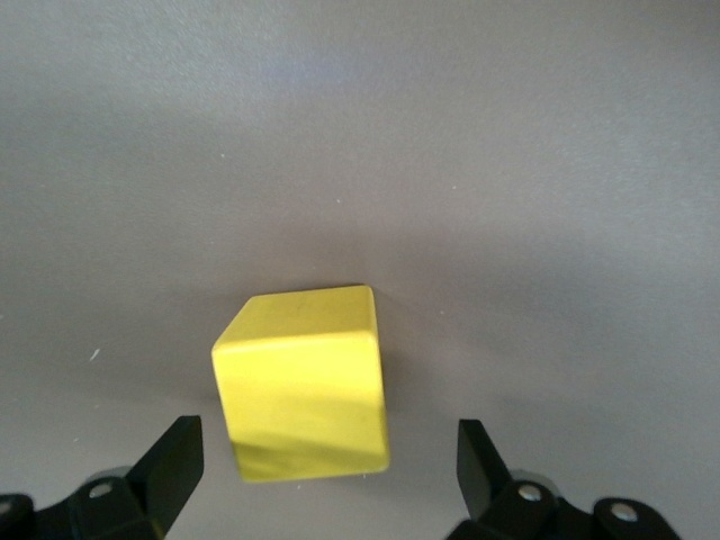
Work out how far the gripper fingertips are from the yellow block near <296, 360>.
approx 4.9 centimeters
